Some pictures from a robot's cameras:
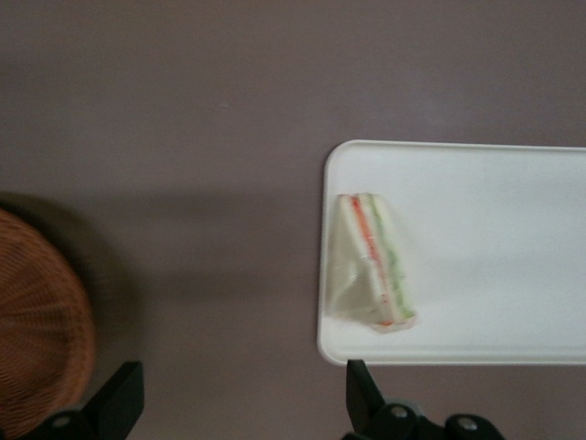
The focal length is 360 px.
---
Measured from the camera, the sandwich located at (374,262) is 404 mm away.
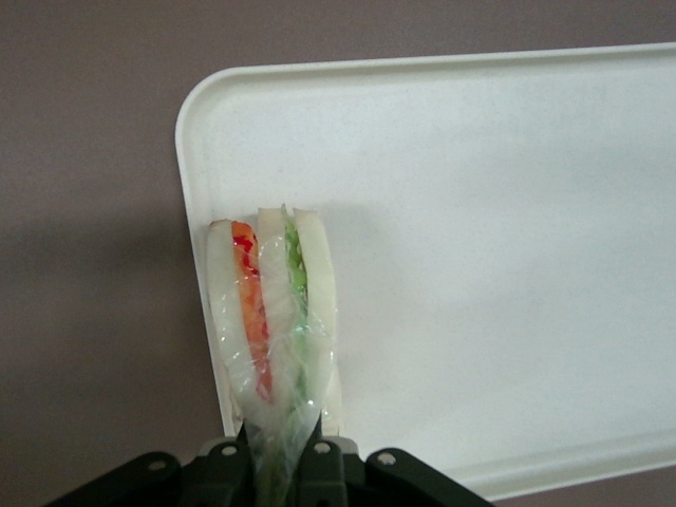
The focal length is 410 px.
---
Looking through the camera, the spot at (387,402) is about 246 mm away.
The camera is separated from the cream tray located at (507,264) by 242 mm.
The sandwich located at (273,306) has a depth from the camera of 142 mm.
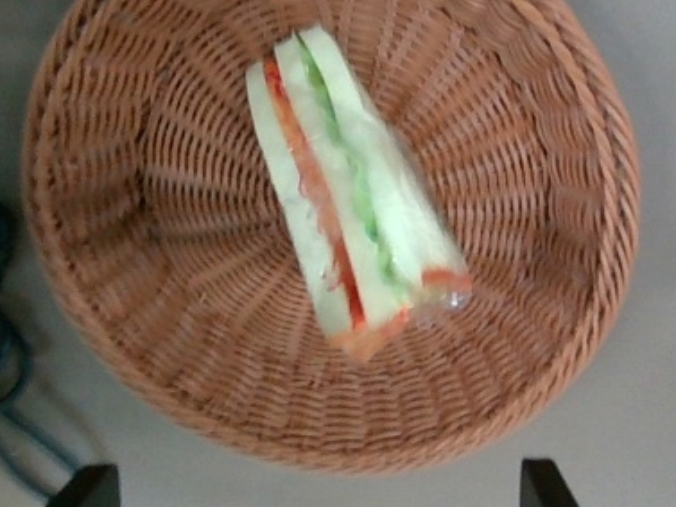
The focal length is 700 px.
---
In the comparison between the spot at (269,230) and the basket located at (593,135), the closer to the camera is the basket located at (593,135).
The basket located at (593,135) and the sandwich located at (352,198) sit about 112 mm from each other.
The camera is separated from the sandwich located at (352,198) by 275 mm.
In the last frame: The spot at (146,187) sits 386 mm from the camera.
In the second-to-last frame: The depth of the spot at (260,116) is 207 mm.
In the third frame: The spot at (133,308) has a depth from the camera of 390 mm.
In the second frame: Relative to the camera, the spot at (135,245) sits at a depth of 212 mm.
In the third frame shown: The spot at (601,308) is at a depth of 328 mm.
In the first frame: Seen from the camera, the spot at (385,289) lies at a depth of 409 mm.
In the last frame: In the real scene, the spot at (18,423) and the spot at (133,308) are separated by 146 mm, point to point.
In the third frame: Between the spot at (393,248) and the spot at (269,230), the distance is 128 mm.
